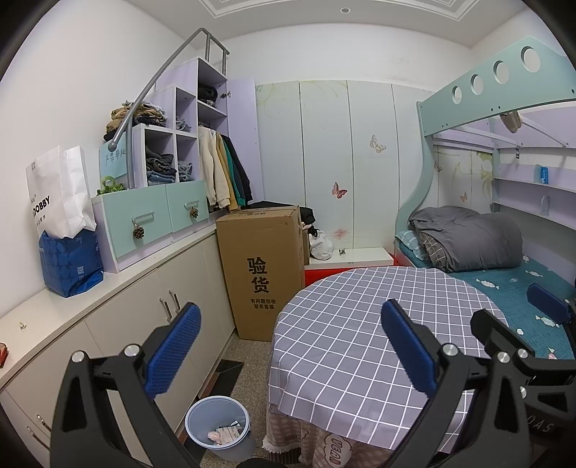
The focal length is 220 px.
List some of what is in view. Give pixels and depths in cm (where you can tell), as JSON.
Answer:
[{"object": "bunk bed", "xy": [504, 281]}, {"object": "grey duvet", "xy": [468, 238], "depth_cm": 105.7}, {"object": "tall cardboard box", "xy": [263, 270], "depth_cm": 122.2}, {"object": "pale blue waste bin", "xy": [219, 425], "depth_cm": 68.1}, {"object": "blue bag", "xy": [70, 263]}]

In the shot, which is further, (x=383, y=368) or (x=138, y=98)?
(x=138, y=98)

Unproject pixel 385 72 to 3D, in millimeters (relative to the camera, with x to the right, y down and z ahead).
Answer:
(838, -1464, 1377)

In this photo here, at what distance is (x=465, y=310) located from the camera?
15.30 inches

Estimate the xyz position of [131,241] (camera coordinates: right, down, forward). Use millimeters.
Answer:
(-616, 4, 708)

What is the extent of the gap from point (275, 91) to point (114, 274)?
1.749 meters

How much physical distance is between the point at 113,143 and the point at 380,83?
1925 millimetres

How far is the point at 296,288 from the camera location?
1.235m

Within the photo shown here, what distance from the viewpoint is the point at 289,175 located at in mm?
1749

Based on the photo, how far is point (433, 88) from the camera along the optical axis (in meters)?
1.329

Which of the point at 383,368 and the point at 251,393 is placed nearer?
the point at 383,368

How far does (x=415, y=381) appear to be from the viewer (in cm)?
6.5

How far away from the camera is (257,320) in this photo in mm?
1328

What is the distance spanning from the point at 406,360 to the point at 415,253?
5.335ft

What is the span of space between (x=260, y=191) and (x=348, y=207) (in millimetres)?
726

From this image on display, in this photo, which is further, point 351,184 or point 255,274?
point 351,184

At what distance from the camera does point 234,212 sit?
138.3cm

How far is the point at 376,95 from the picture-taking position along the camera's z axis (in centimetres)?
145.8
